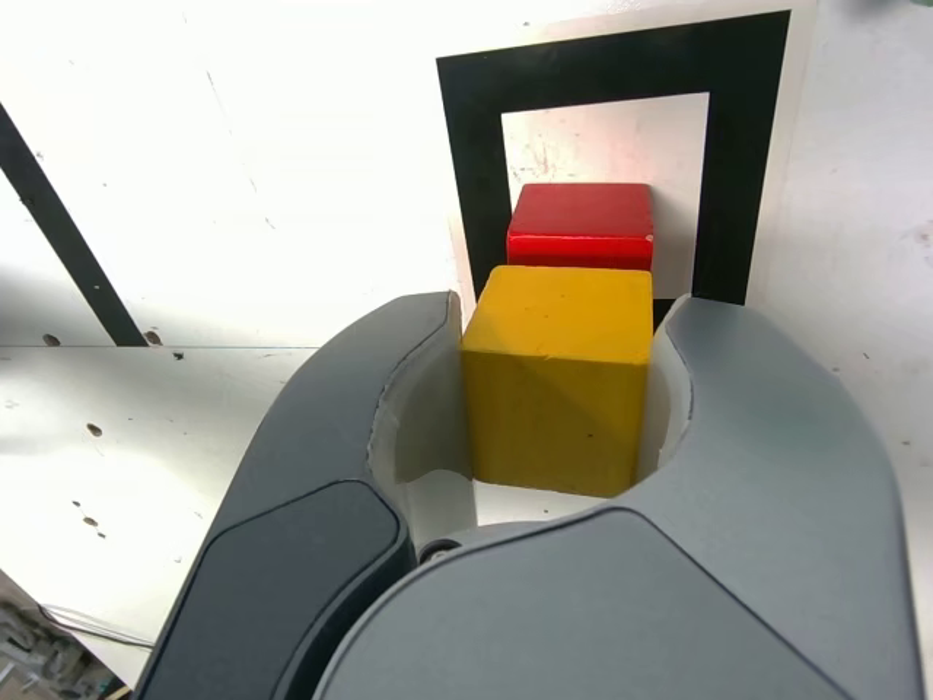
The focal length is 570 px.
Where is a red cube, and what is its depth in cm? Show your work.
Location: (569, 225)
Endpoints: (509, 227), (652, 227)
Apparent span = 652 - 509 = 143 px
True span ≈ 3.9 cm
Depth = focal length × true span / apparent span = 570 × 3.9 / 143 = 15.5 cm
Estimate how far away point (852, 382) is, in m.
0.211
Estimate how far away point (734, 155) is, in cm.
17.2
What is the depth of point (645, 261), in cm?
15.5
